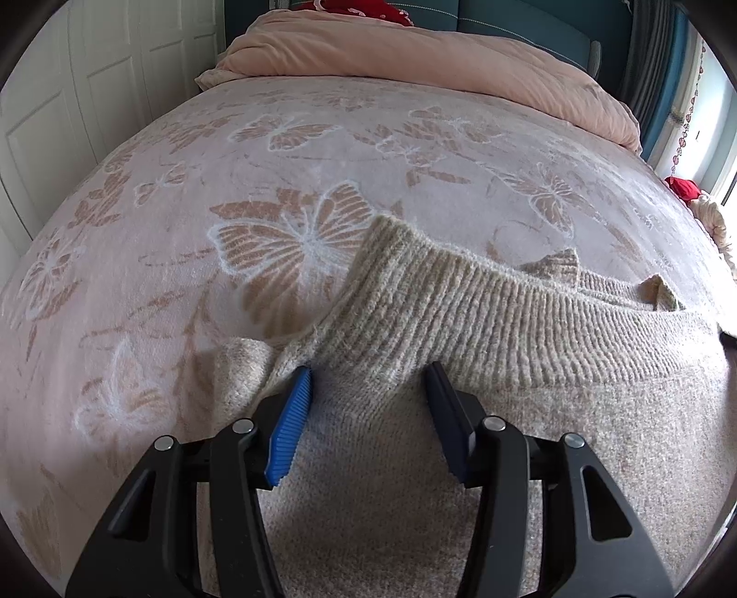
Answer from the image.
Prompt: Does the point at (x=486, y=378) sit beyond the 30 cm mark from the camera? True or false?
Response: False

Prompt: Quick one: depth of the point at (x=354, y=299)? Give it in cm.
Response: 12.5 cm

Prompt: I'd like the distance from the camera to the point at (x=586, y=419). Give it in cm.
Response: 10.2 cm

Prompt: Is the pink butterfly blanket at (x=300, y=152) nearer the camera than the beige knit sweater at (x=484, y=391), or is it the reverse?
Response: The beige knit sweater

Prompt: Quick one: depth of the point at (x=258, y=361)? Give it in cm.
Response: 11.2 cm

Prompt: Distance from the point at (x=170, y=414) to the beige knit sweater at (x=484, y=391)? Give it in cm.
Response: 14.1 cm

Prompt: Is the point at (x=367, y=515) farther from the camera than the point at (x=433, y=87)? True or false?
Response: False

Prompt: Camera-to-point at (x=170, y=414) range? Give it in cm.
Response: 9.6 cm

